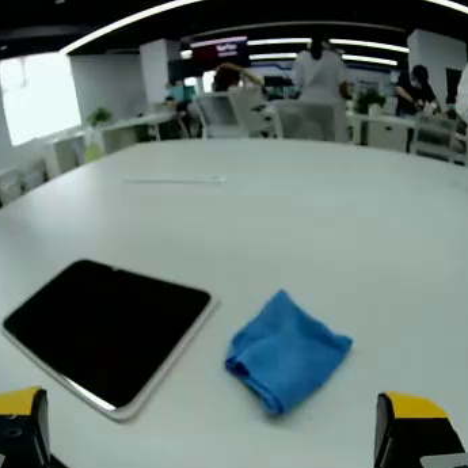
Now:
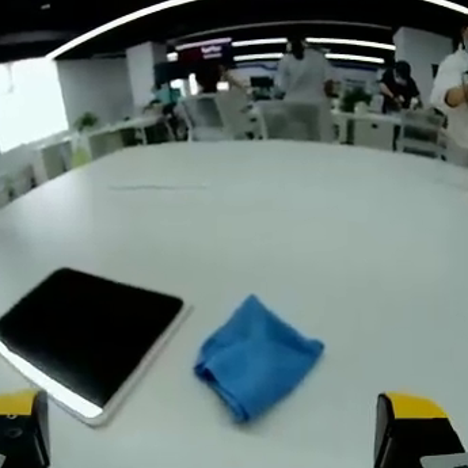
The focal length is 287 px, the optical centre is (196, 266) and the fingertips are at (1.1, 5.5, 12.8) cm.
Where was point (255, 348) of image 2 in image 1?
[286, 342]
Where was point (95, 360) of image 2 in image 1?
[121, 353]
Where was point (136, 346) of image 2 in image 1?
[165, 340]
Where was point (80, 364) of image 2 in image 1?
[105, 357]
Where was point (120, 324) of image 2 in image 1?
[145, 318]
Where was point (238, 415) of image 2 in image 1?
[271, 408]
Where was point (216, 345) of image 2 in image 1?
[247, 338]
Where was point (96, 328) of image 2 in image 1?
[121, 321]
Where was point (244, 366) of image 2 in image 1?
[276, 360]
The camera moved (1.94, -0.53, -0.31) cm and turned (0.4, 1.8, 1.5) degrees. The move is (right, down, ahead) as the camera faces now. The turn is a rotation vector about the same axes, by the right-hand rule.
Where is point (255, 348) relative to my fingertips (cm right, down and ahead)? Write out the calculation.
Same point in image 1: (286, 342)
Lens distortion: too large to triangulate
Estimated depth ≈ 22.5 cm
Right of the camera ≈ 4.8 cm
Down from the camera ≈ 6.7 cm
Offset = (right, down, depth) - fingertips = (4.8, 6.7, 22.5) - (1.1, 5.5, 12.8) = (3.7, 1.2, 9.7) cm
Would the fingertips close on that exact spot? no
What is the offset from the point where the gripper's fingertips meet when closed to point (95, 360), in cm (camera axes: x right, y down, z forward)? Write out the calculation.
Same point in image 1: (121, 353)
Lens distortion: too large to triangulate
Estimated depth ≈ 24.5 cm
Right of the camera ≈ -9.4 cm
Down from the camera ≈ 8.7 cm
Offset = (right, down, depth) - fingertips = (-9.4, 8.7, 24.5) - (1.1, 5.5, 12.8) = (-10.5, 3.2, 11.7) cm
Would the fingertips close on that exact spot? no
